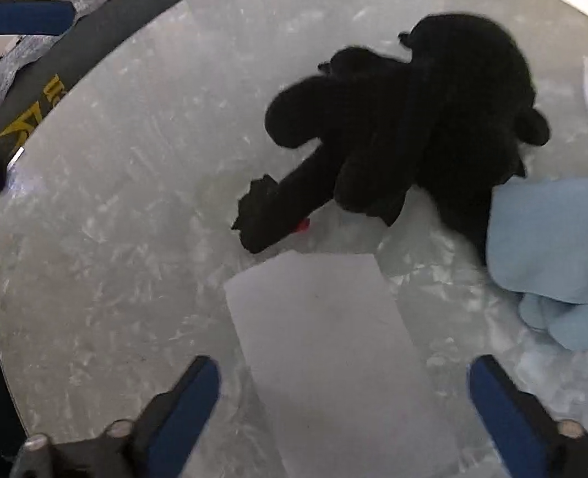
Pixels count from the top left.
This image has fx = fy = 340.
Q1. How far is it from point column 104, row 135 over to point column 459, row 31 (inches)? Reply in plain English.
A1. A straight line from point column 104, row 135 to point column 459, row 31 would be 8.2 inches long.

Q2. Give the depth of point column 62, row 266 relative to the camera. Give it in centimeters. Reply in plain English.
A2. Along the camera's viewing axis, point column 62, row 266 is 15.8 centimeters out.

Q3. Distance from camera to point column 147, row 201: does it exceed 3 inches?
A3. Yes

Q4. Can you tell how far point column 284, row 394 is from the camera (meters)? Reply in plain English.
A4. The distance from the camera to point column 284, row 394 is 0.106 meters.

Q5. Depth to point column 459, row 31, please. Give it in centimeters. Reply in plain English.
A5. From where the picture was taken, point column 459, row 31 is about 9.3 centimeters away.

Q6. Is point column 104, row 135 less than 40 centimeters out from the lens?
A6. Yes

